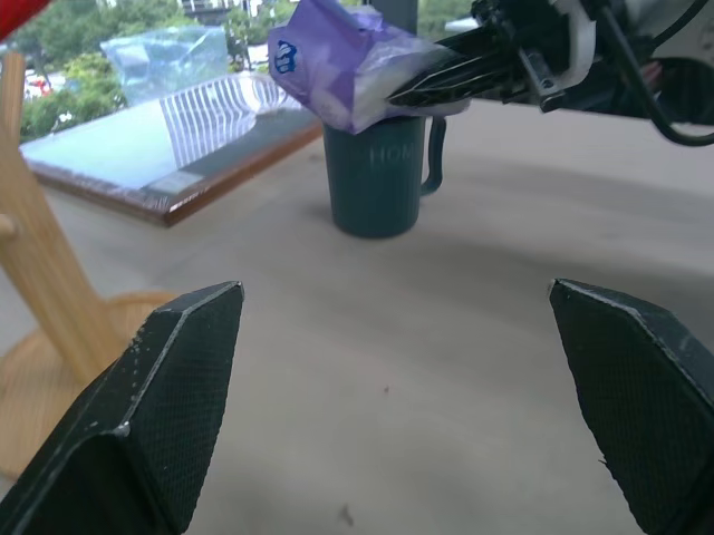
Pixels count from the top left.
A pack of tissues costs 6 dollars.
Depth estimate for the mug near (377, 176), please. (in cm)
=> 30.8 cm.
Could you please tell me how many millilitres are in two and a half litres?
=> There are 2,500 millilitres in two and a half litres.
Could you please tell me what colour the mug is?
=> The mug is a dark teal green.
How far is point (364, 198) from where the picture was taken, in cm?
=> 32.2 cm.
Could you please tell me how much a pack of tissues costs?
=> 6 dollars
farther from camera: point (289, 171) than point (698, 391)?
=> Yep.
Where along the depth axis is point (181, 261), counting from the camera, in cm?
=> 33.4 cm.
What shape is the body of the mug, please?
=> Roughly cylindrical
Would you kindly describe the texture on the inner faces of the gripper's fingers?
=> They have a fine, grid-like texture.
